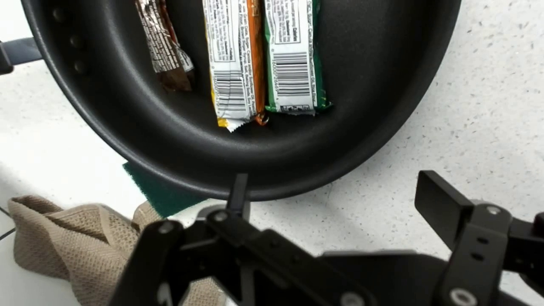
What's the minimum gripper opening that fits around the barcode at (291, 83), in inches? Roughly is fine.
1 inch
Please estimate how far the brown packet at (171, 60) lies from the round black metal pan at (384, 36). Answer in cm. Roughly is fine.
16 centimeters
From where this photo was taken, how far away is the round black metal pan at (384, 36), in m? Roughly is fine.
0.22 meters
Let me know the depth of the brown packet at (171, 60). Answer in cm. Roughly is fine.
24 centimeters
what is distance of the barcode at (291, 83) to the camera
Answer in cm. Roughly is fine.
22 centimeters
